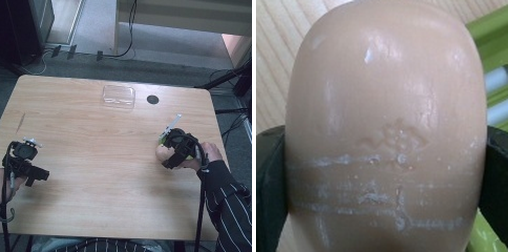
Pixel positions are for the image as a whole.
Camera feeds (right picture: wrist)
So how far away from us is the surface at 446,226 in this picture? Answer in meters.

Around 0.074 meters.

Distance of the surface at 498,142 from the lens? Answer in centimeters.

Around 8.4 centimeters.

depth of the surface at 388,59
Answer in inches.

Around 2.7 inches.

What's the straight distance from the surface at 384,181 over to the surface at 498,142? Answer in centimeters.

Around 3.6 centimeters.

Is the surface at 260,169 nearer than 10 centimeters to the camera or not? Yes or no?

Yes.

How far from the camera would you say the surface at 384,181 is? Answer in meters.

Around 0.068 meters.

